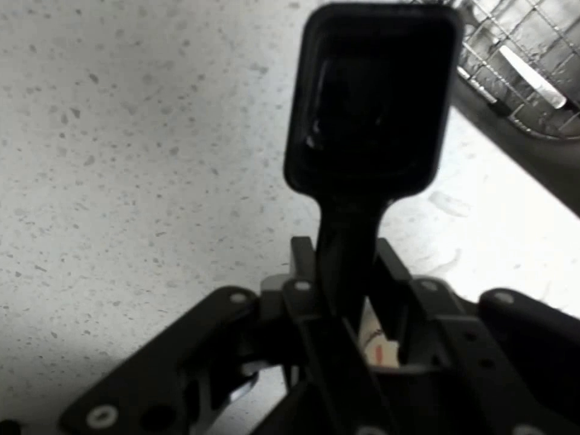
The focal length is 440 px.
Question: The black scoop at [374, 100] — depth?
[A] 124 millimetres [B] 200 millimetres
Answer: A

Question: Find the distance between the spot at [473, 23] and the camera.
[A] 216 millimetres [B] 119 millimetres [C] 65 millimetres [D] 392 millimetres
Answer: D

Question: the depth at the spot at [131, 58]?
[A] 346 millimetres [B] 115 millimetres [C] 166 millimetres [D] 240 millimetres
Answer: C

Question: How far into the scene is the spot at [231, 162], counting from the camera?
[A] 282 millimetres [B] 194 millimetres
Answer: B

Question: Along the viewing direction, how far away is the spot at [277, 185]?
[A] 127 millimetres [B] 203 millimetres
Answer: B

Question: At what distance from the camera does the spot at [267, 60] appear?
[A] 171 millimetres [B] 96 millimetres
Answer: A

